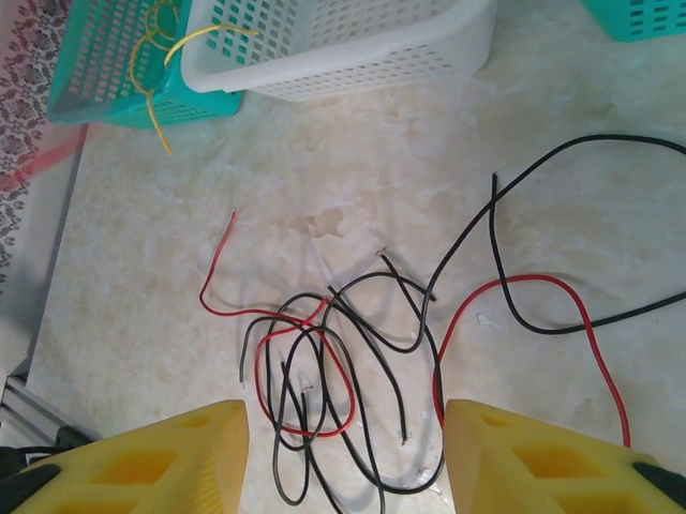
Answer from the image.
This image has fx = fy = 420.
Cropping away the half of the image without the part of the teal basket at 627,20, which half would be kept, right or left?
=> Right
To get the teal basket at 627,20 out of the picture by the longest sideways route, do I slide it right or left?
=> Left
